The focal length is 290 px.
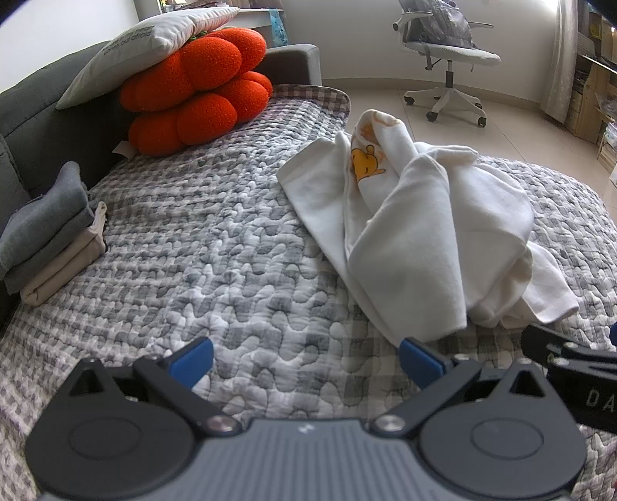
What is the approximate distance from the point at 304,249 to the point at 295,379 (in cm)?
12.6

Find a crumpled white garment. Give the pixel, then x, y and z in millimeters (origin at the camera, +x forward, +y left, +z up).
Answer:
[424,231], at (163, -72, 24)

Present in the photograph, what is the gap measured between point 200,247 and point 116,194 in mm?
301

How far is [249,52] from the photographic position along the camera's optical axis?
1.599 ft

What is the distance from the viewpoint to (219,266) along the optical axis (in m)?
0.280

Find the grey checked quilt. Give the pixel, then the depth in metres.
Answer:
[216,270], 0.278 metres

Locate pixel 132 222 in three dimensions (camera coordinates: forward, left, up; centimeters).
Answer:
(40.7, 28.3, 8.2)

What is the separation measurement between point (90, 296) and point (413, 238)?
0.395 m

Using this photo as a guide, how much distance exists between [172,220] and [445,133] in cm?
144.9

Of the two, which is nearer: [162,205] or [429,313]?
[429,313]

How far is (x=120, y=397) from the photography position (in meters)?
0.063

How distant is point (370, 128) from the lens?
0.864 ft

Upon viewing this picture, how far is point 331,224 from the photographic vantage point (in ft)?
0.930

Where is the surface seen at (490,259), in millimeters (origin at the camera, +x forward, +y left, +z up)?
(175, -131, 9)

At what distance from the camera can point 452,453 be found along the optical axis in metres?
0.046

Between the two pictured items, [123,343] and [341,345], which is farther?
[123,343]

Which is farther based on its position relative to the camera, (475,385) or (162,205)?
(162,205)

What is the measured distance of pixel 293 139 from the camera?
20.47 inches

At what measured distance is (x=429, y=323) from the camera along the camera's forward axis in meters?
0.150

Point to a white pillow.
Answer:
[147,42]
